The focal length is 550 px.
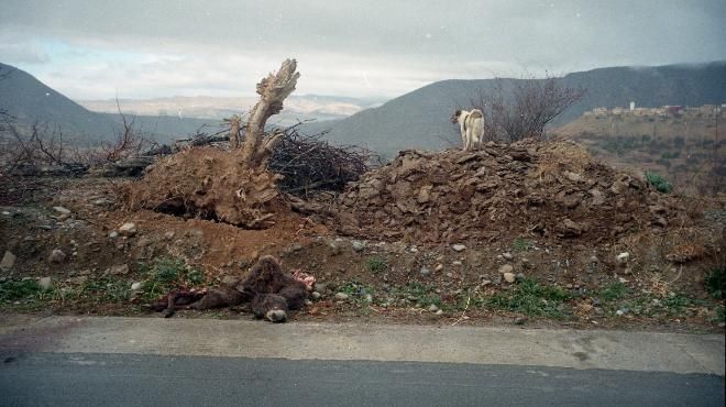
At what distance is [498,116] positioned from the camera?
16797 mm

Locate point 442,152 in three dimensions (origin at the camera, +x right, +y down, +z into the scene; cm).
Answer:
(139, -89, 949)

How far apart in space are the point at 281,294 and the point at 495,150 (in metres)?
4.85

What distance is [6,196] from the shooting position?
833 cm

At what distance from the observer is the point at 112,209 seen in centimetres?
785

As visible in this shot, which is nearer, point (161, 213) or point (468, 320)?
point (468, 320)

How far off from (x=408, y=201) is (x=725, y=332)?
578 centimetres

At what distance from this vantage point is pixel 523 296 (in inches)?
236

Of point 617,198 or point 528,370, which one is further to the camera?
point 617,198

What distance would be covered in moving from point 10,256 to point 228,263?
2650 millimetres

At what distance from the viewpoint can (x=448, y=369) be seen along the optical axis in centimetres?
415

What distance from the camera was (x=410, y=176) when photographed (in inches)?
335

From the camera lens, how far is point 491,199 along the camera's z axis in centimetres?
767

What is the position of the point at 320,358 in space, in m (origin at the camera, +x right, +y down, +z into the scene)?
(-0.34, 1.24, 4.38)

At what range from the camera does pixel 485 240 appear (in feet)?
23.2

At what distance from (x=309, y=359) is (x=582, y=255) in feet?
12.9

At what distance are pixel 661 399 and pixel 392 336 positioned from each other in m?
2.13

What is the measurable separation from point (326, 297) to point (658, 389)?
3.38 meters

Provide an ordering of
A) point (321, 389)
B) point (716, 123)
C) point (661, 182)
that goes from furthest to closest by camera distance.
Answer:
point (716, 123)
point (661, 182)
point (321, 389)

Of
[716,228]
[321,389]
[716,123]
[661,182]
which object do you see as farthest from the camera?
[716,123]

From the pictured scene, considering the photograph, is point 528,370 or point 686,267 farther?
point 686,267

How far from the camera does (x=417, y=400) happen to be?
3656 mm

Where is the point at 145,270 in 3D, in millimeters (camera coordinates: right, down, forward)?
(-2627, 805, 6602)
